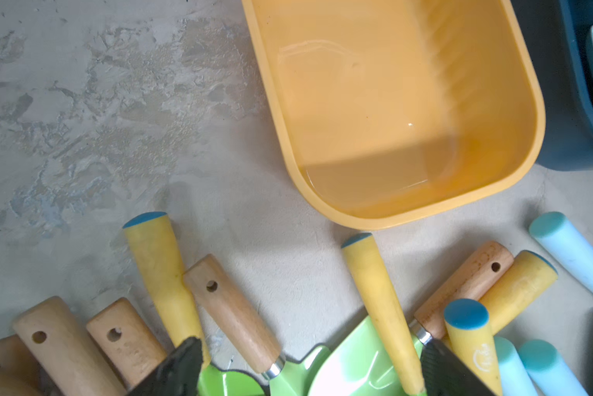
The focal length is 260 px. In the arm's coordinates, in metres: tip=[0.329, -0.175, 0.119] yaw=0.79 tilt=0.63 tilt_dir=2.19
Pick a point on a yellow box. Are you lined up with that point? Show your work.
Yellow box: pixel (402, 86)
Where the gripper would land if lowered straight down: (305, 298)
Offset right in the picture ≈ 0.079 m
Offset up in the picture ≈ 0.158 m
Picture right, in the arm's axes = (cos(yaw), sin(yaw)) = (cos(0.79), sin(0.79)) = (0.704, 0.710)
Picture up, in the arm's axes = (-sin(yaw), cos(yaw)) = (-0.710, 0.704)
Move = offset right × picture right + offset up × picture up = 0.079 × (0.704, 0.710) + 0.158 × (-0.710, 0.704) = (-0.057, 0.167) m
New position = tip + move = (0.329, -0.175) + (-0.057, 0.167) = (0.272, -0.008) m
Length of the move = √((-0.057)² + 0.167²) = 0.176 m
Lined up (within 0.02 m)? 0.176 ≥ 0.02, so no
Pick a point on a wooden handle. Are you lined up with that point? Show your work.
Wooden handle: pixel (218, 294)
Where the gripper would land if lowered straight down: (305, 298)
Offset right in the picture ≈ -0.056 m
Offset up in the picture ≈ 0.008 m
Picture right, in the arm's axes = (cos(yaw), sin(yaw)) = (cos(0.79), sin(0.79)) = (0.704, 0.710)
Picture up, in the arm's axes = (-sin(yaw), cos(yaw)) = (-0.710, 0.704)
Move = offset right × picture right + offset up × picture up = -0.056 × (0.704, 0.710) + 0.008 × (-0.710, 0.704) = (-0.045, -0.034) m
New position = tip + move = (0.329, -0.175) + (-0.045, -0.034) = (0.284, -0.209) m
Length of the move = √((-0.045)² + (-0.034)²) = 0.056 m
Lined up (within 0.02 m)? 0.056 ≥ 0.02, so no
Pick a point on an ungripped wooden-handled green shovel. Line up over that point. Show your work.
Ungripped wooden-handled green shovel: pixel (360, 251)
Where the gripper would land if lowered straight down: (305, 298)
Offset right in the picture ≈ 0.036 m
Offset up in the picture ≈ 0.033 m
Picture right, in the arm's axes = (cos(yaw), sin(yaw)) = (cos(0.79), sin(0.79)) = (0.704, 0.710)
Picture up, in the arm's axes = (-sin(yaw), cos(yaw)) = (-0.710, 0.704)
Move = offset right × picture right + offset up × picture up = 0.036 × (0.704, 0.710) + 0.033 × (-0.710, 0.704) = (0.002, 0.049) m
New position = tip + move = (0.329, -0.175) + (0.002, 0.049) = (0.331, -0.126) m
Length of the move = √(0.002² + 0.049²) = 0.049 m
Already lined up (within 0.02 m)? 0.049 ≥ 0.02, so no
